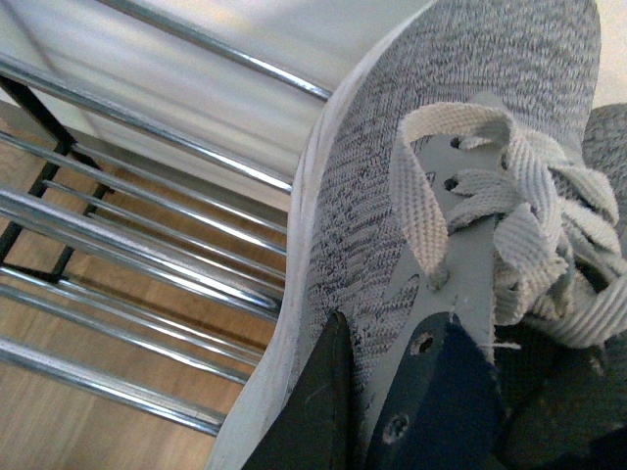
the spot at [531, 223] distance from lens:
6.6 centimeters
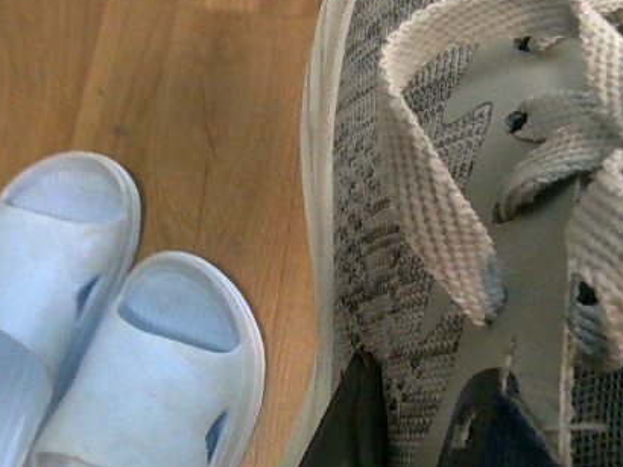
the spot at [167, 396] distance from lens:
31.3 centimeters
